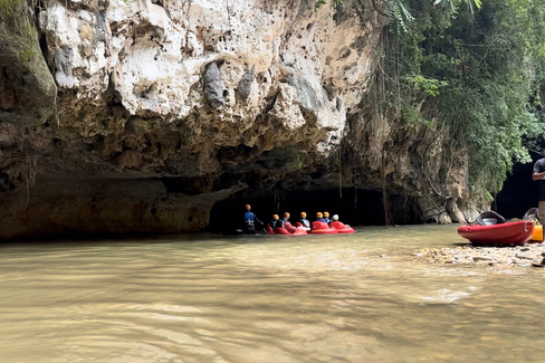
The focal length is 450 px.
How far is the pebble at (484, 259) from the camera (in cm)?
500.8
